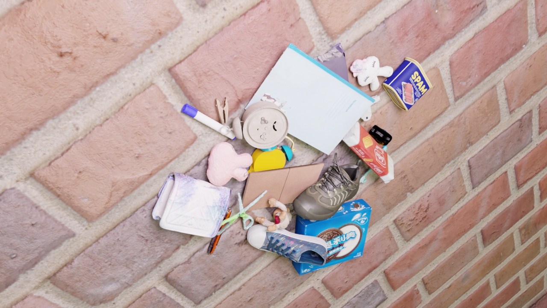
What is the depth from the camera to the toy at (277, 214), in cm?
105.4
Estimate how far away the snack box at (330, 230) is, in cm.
120.2
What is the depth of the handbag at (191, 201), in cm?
92.3
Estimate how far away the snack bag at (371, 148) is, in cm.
107.2
